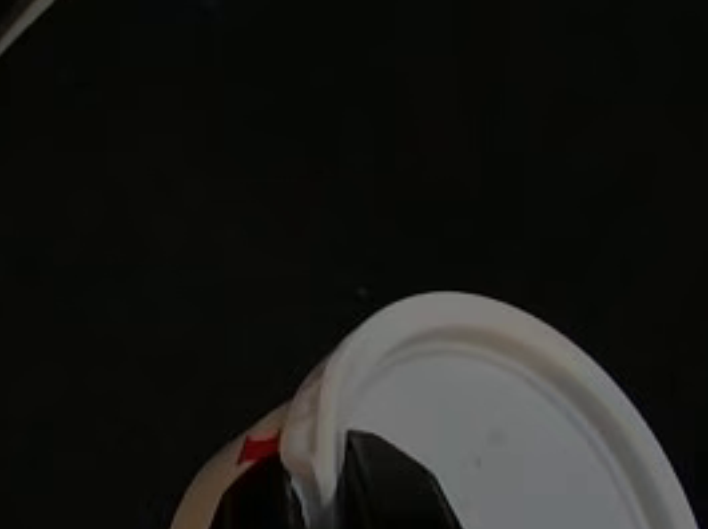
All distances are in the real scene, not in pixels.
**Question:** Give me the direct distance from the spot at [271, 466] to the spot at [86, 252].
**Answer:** Approx. 607mm.

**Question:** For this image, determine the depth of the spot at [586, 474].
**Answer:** Approx. 146mm.

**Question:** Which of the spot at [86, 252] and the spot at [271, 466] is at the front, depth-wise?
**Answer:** The spot at [271, 466].

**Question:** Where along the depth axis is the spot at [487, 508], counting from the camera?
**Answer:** Approx. 134mm.

